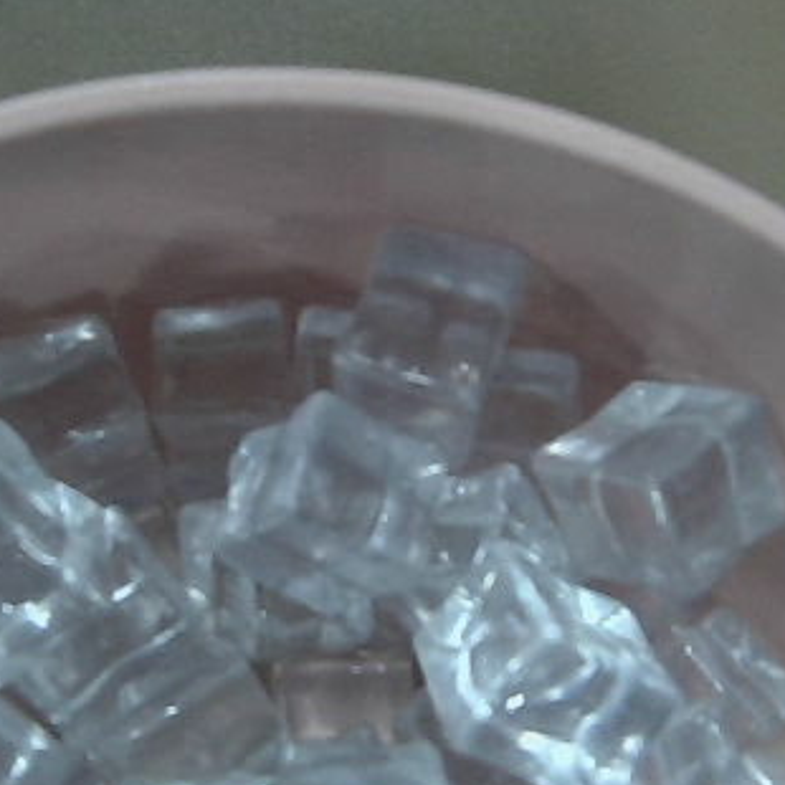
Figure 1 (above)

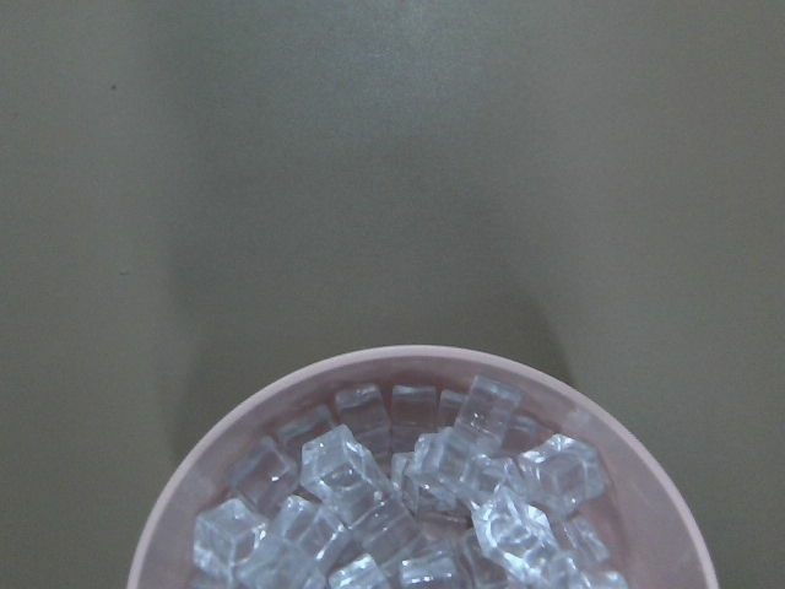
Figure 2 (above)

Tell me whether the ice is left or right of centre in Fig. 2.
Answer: right
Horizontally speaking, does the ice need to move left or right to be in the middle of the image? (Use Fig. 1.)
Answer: left
